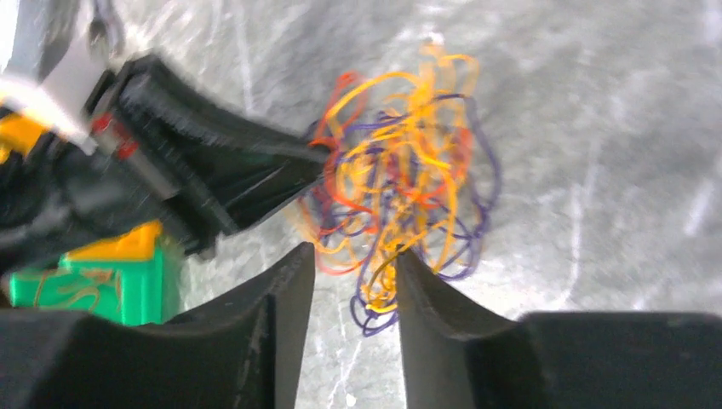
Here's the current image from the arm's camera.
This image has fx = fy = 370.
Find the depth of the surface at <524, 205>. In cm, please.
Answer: 20.0
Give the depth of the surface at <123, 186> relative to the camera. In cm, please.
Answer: 18.0
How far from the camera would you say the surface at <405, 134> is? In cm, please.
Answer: 22.7
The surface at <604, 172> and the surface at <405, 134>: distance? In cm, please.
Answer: 10.8
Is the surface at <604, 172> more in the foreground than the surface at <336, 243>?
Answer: Yep
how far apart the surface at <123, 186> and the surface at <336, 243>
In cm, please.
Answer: 13.7
